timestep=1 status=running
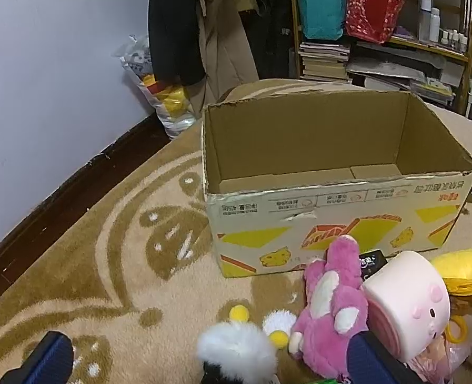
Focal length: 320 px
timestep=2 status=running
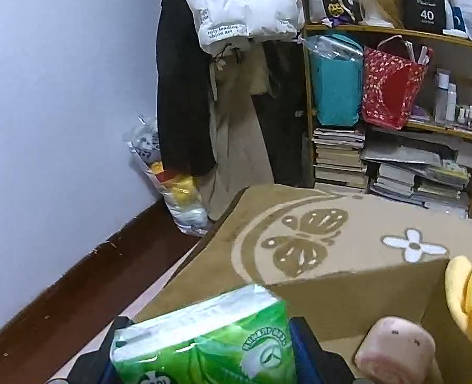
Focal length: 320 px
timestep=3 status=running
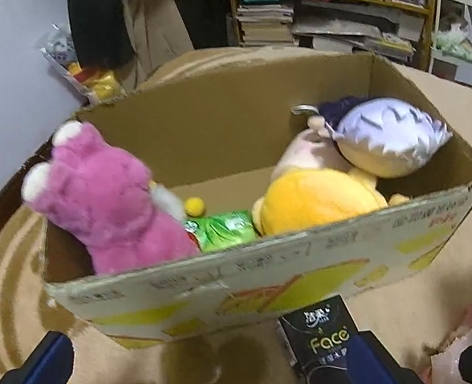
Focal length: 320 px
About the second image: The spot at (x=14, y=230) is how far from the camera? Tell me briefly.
Somewhere near 84.0 cm.
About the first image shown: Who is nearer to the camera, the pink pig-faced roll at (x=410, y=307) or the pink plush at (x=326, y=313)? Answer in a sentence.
It's the pink pig-faced roll.
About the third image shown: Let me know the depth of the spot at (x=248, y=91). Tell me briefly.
23.7 cm, roughly.
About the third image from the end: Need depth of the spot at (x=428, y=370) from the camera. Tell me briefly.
19.5 cm or so.
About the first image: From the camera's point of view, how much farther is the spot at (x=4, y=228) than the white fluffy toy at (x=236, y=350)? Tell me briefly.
About 69.4 cm.
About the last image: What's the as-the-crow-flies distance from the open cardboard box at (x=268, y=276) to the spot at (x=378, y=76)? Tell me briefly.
Around 18.8 cm.
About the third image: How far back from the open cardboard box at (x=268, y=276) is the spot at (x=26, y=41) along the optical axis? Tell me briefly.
Something like 70.2 cm.
